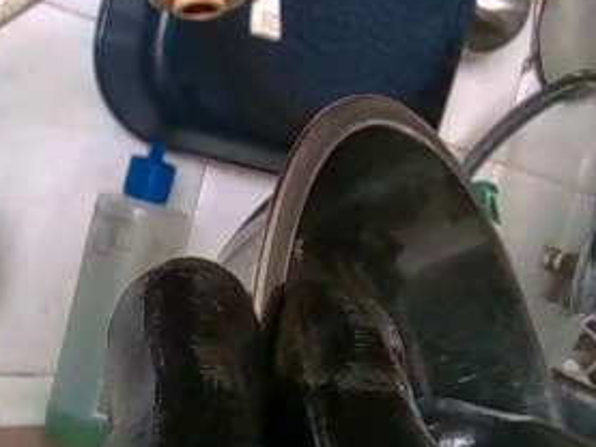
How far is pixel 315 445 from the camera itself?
0.228 ft

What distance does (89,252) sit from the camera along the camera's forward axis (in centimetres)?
54.3

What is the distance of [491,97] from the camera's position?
0.849 metres

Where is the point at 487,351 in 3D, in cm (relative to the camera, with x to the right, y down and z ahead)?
(4.7, 3.3, 22.4)

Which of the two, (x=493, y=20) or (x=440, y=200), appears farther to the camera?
(x=493, y=20)

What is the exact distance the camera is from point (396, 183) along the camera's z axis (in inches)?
7.56

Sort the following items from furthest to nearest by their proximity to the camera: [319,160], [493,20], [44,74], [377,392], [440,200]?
1. [493,20]
2. [44,74]
3. [440,200]
4. [319,160]
5. [377,392]

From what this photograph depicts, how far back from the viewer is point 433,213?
0.204 metres

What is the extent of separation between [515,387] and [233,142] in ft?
1.294

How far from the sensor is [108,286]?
0.535 metres

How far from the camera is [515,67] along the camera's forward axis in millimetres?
867

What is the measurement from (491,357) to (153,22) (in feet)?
1.228

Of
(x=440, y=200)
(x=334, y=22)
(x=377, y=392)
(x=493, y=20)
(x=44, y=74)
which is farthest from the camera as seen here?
(x=493, y=20)

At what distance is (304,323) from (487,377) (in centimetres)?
14.5

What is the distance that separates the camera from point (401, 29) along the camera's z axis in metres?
0.640

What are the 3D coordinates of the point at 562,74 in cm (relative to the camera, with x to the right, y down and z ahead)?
(25.9, -14.6, 91.0)

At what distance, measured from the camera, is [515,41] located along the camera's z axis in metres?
0.851

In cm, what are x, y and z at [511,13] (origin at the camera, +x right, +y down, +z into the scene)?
(17.9, -17.7, 78.1)

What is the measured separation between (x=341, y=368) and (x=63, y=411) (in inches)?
19.66

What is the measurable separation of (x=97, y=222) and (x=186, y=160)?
111mm

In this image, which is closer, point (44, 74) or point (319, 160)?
point (319, 160)

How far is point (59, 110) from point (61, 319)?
141 millimetres

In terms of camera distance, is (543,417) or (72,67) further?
(72,67)
